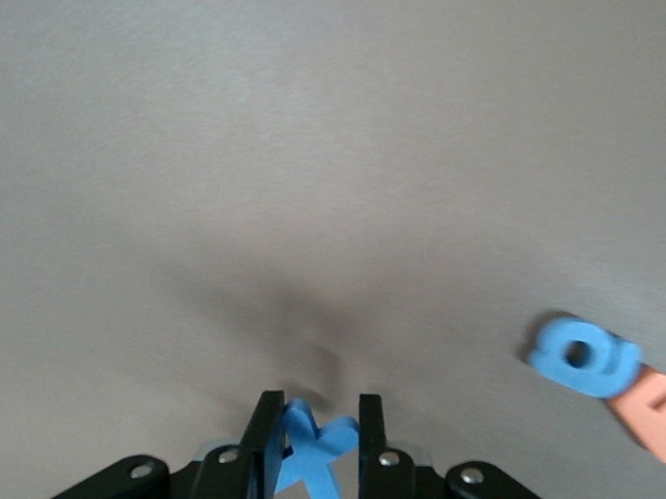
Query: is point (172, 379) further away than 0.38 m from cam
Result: No
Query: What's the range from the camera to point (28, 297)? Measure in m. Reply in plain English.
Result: Seen from the camera, point (28, 297) lies at a depth of 0.175 m.
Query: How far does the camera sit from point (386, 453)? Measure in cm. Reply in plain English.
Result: Point (386, 453) lies at roughly 11.8 cm from the camera.
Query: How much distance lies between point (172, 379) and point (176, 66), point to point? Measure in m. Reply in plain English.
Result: Point (172, 379) and point (176, 66) are 0.110 m apart.
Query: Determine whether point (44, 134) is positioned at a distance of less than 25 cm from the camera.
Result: Yes
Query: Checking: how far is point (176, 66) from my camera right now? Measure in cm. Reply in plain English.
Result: Seen from the camera, point (176, 66) lies at a depth of 16.5 cm.
